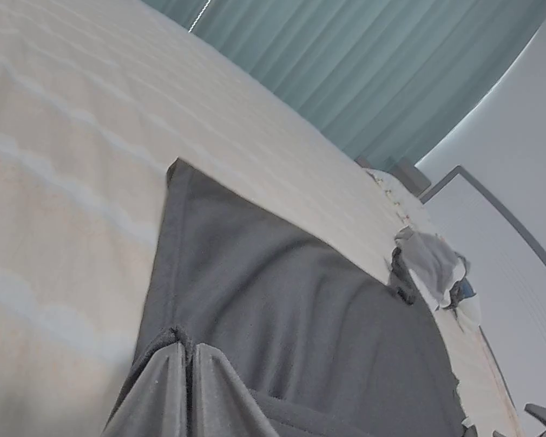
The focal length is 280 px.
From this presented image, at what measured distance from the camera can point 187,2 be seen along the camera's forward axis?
124.3cm

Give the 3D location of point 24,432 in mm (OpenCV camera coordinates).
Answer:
(-76, 76, 55)

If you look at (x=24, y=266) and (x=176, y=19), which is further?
(x=176, y=19)

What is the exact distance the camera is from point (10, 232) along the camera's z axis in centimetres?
9.2

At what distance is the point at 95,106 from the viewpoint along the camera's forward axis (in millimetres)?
201

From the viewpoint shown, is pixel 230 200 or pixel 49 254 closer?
pixel 49 254

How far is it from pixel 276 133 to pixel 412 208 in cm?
101.5

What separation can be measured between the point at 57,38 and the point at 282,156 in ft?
1.32

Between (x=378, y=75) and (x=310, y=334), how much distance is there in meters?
1.82

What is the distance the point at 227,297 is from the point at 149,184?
0.10 metres

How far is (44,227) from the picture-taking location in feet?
0.36

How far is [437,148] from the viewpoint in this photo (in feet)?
6.50

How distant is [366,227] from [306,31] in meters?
1.31

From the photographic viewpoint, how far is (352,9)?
136.8cm

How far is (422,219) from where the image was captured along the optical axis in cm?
129.3

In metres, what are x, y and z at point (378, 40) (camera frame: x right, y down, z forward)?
(0.670, -1.002, 1.487)

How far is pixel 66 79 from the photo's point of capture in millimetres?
193

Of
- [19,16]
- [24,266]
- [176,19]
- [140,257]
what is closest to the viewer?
[24,266]

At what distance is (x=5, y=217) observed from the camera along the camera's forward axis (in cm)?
9.3

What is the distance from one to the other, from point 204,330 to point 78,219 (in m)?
0.09

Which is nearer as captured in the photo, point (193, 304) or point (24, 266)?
point (24, 266)

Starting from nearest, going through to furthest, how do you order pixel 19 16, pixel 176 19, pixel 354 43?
pixel 19 16 < pixel 176 19 < pixel 354 43

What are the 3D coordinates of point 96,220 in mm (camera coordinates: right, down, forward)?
(-99, 2, 138)
